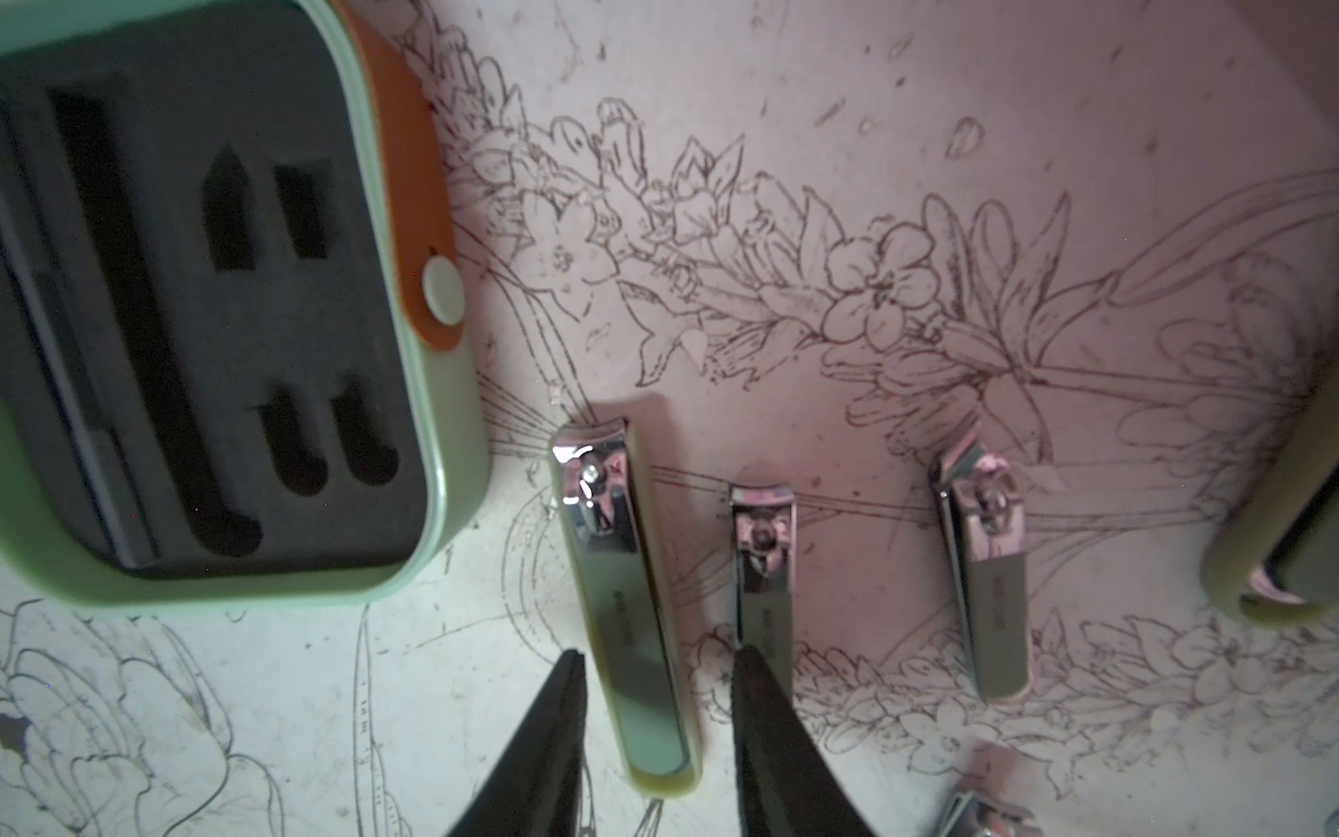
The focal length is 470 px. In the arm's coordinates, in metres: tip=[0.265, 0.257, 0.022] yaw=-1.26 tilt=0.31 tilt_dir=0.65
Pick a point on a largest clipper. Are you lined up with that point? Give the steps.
Largest clipper: at (617, 579)
Spot straight below the gripper: (664, 662)
Gap right in the picture ≈ -0.010 m
Gap up in the picture ≈ 0.019 m
Picture right, in the arm's axes = (cos(yaw), sin(yaw)) = (cos(-1.26), sin(-1.26)) = (0.306, -0.952)
Picture up, in the arm's axes = (-sin(yaw), cos(yaw)) = (0.952, 0.306)
Move = gap right * picture right + gap up * picture up = -0.010 * (0.306, -0.952) + 0.019 * (0.952, 0.306) = (0.015, 0.015) m
New position = tip + move = (0.265, 0.257) + (0.015, 0.015) = (0.280, 0.272) m
Length of the move = sqrt(0.015^2 + 0.015^2) = 0.021 m
Lined up (within 0.02 m)? 0.021 >= 0.02, so no
